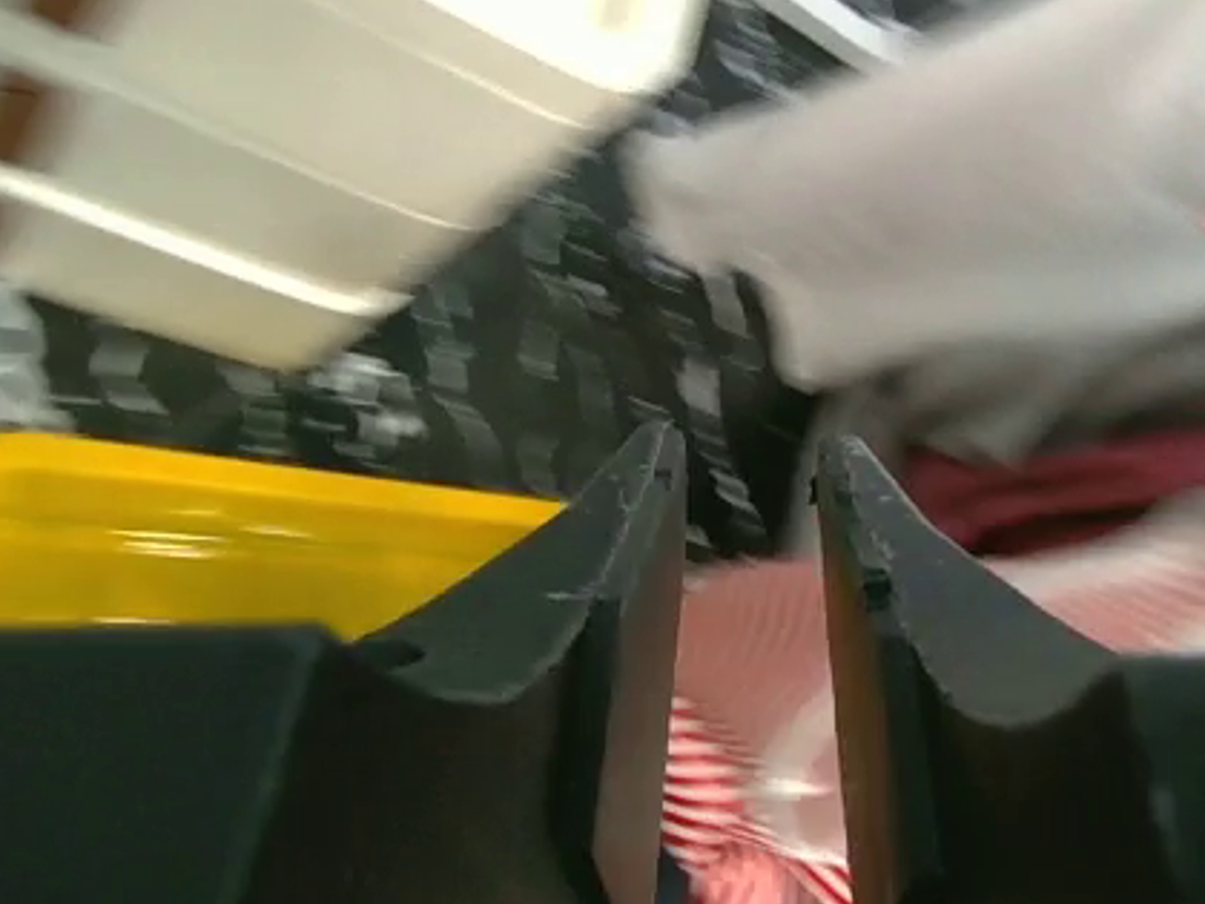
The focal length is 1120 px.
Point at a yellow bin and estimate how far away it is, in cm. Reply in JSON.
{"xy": [30, 526], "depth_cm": 38.6}
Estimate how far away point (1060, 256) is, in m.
0.532
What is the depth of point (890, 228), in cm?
57.8
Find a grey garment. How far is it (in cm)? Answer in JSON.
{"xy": [968, 231], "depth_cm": 56.0}
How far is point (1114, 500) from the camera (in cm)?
43.3
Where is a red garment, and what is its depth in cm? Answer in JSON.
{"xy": [1057, 497], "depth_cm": 46.1}
